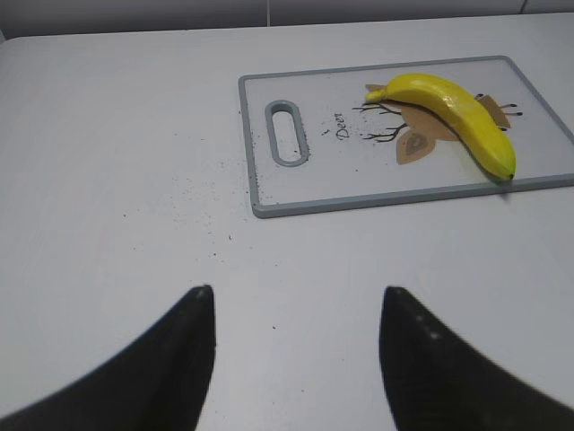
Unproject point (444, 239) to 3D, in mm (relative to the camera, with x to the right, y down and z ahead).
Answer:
(144, 35, 412)

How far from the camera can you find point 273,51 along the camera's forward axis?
60.7cm

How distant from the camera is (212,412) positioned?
1.040ft

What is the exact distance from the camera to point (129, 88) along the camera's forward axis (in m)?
0.553

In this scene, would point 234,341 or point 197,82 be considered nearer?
point 234,341

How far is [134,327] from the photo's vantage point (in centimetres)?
35.6

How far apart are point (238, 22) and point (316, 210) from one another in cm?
38.9

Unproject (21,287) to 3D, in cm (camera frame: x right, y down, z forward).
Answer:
(-22.8, 7.3, 37.8)

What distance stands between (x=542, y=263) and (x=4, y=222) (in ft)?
1.630

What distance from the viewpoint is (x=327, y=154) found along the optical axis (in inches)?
18.62

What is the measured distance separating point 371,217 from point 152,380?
14.55 inches

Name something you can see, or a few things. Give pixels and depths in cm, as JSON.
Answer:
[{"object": "board", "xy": [359, 192], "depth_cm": 43.9}]

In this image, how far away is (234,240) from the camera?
0.410m

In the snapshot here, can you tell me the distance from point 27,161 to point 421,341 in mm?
494

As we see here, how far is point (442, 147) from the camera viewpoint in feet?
1.572

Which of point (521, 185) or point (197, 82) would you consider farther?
point (197, 82)

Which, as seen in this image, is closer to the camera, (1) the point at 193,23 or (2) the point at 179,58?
(2) the point at 179,58

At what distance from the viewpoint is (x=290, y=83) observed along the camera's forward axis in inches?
21.82
